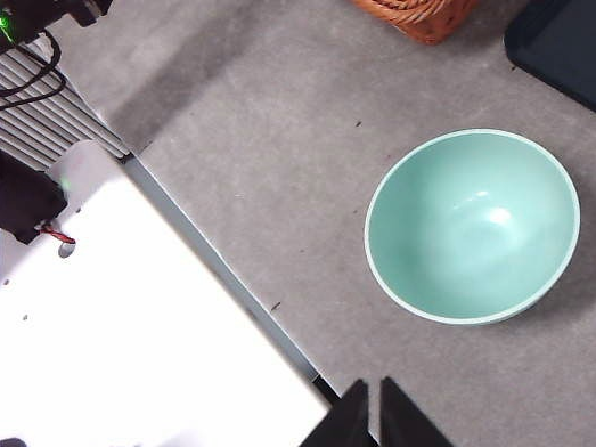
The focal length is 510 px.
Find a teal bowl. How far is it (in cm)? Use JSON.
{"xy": [473, 225], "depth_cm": 34.4}
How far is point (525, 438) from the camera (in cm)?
29.2
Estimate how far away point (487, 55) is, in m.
0.389
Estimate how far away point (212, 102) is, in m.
0.470
